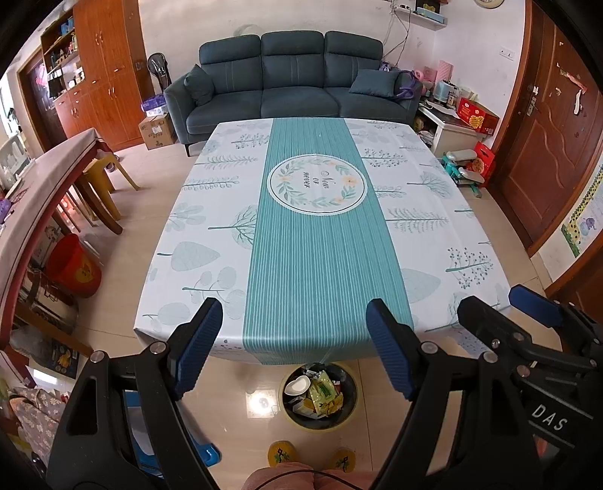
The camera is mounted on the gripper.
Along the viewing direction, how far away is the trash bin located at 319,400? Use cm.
Roughly 60.7 cm.
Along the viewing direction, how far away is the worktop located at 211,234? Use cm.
Roughly 38.9 cm.
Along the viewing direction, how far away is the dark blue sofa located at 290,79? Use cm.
Roughly 189.7 cm.
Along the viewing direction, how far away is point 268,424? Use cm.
Roughly 66.7 cm.
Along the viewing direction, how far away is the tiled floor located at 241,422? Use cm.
Roughly 66.3 cm.
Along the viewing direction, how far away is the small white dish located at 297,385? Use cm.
Roughly 60.6 cm.
